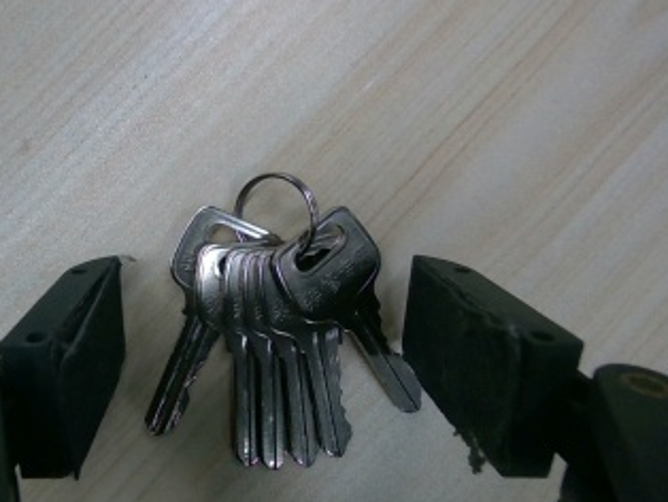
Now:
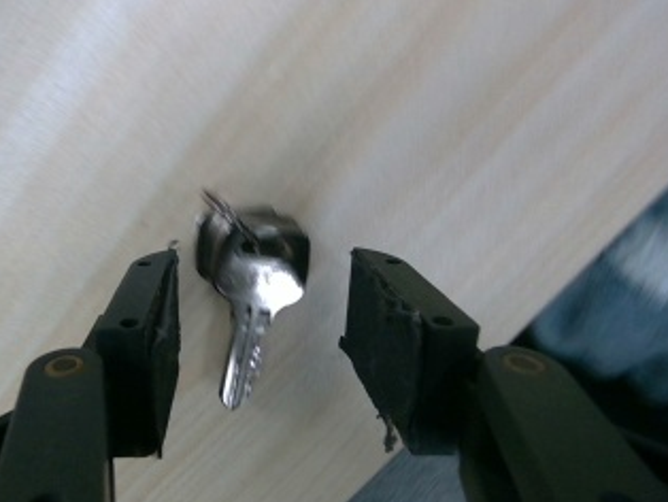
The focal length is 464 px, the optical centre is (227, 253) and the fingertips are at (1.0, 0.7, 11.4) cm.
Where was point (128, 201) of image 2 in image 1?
[200, 201]
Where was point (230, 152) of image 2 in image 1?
[318, 160]
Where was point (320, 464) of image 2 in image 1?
out of view
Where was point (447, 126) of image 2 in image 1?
[549, 157]
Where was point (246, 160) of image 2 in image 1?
[335, 171]
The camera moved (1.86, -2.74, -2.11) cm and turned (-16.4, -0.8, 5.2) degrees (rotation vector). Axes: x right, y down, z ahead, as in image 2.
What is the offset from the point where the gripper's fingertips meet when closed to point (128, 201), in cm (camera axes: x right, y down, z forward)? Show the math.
Match in image 1: (200, 201)
Lens distortion: small
Corrected for the turn = (200, 201) rotated by (16.4, 0.8, -5.2) degrees = (193, 61)
Disparity in y = 61 - 201 = -140 px
Pixels from centre = 61 - 253 = -192 px
Depth = (focal length * move down - pixels from centre * move ahead) / disparity = (464 * (-2.74) - (-192) * (-2.11)) / (-140) = (-1271.36 - 405.12) / (-140) = -1676.48 / (-140) = 12.0 cm
Right of the camera = (x - centre x) * depth / focal length = (128 - 227) * 12.0 / 464 = -2.6 cm
Down from the camera = (y - centre y) * depth / focal length = (201 - 253) * 12.0 / 464 = -1.3 cm
Offset = (right, down, depth) - fingertips = (-2.6, -1.3, 12.0) - (1.0, 0.7, 11.4) = (-3.6, -2.0, 0.6) cm
Would closing now pinch that exact spot? no
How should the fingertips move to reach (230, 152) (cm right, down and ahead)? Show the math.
Match in image 1: (318, 160)
Lens distortion: small
Corrected for the turn = (318, 160) rotated by (16.4, 0.8, -5.2) degrees = (319, -1)
Disparity in y = -1 - 152 = -153 px
Pixels from centre = -1 - 253 = -254 px
Depth = (focal length * move down - pixels from centre * move ahead) / disparity = (464 * (-2.74) - (-254) * (-2.11)) / (-153) = (-1271.36 - 535.94) / (-153) = -1807.3 / (-153) = 11.8 cm
Right of the camera = (x - centre x) * depth / focal length = (230 - 227) * 11.8 / 464 = 0.1 cm
Down from the camera = (y - centre y) * depth / focal length = (152 - 253) * 11.8 / 464 = -2.6 cm
Offset = (right, down, depth) - fingertips = (0.1, -2.6, 11.8) - (1.0, 0.7, 11.4) = (-0.9, -3.3, 0.4) cm
Would closing now pinch that exact spot? no
